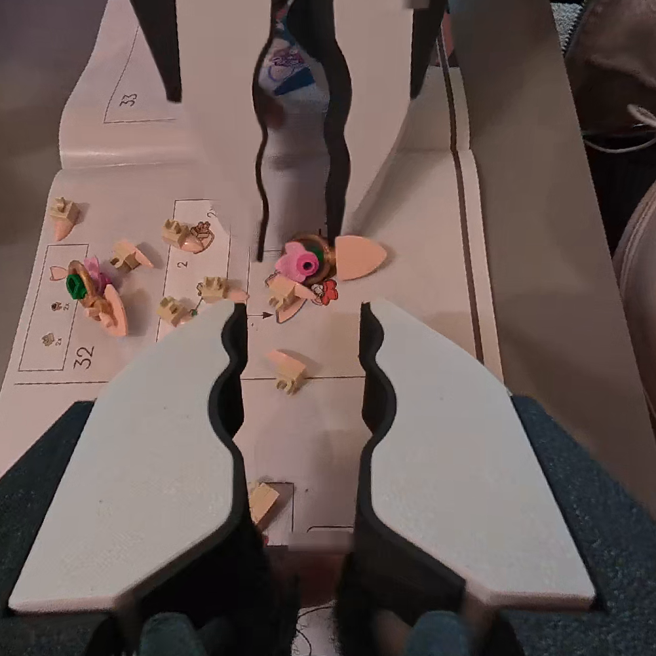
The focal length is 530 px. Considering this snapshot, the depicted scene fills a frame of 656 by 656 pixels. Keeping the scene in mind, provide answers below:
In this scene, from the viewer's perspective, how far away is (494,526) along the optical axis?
7.1cm

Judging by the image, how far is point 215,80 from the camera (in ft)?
0.499

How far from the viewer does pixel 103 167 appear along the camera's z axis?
22.9cm

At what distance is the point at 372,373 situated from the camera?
10.2cm

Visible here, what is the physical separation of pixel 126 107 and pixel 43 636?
23.3 centimetres

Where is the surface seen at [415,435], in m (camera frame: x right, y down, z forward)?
(0.014, 0.018, 0.086)

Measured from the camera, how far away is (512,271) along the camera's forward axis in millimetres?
197

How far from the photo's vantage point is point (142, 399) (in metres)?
0.092

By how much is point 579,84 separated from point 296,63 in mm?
194

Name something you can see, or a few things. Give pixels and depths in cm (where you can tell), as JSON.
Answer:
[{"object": "loose tan petal", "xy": [288, 369], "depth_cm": 17.5}, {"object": "open instruction booklet", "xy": [419, 306]}]

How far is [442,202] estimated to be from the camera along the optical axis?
211mm

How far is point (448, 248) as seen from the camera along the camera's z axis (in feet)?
0.663

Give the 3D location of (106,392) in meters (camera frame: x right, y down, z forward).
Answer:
(-0.040, 0.012, 0.094)
